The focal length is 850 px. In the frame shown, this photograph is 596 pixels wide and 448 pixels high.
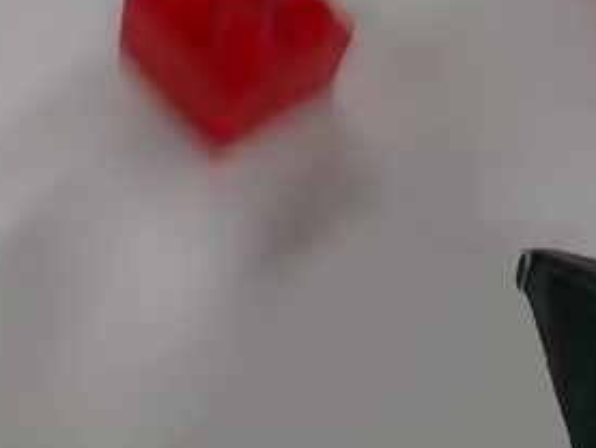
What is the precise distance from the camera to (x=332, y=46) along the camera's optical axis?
161 mm

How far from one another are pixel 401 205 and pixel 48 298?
0.068 meters

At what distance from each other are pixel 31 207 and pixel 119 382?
3.6 centimetres

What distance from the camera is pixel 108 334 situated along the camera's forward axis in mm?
136

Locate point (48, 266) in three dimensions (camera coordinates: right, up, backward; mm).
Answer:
(-42, -7, -140)

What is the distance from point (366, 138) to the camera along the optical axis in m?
0.171

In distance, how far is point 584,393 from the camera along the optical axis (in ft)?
0.306

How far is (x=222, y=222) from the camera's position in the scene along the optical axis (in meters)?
0.153

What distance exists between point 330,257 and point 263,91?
32 mm

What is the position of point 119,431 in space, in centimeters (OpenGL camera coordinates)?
(-2.7, -3.2, -12.7)

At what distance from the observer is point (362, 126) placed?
17.2 centimetres

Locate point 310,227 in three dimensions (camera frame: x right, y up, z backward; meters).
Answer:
(0.002, -0.001, -0.158)

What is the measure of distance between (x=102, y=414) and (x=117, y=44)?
0.254 ft

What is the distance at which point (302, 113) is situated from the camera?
171mm

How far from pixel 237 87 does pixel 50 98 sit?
0.038 meters

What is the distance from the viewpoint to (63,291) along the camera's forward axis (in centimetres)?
13.8

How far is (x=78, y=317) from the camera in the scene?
13.6 cm

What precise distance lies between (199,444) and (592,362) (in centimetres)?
6.3
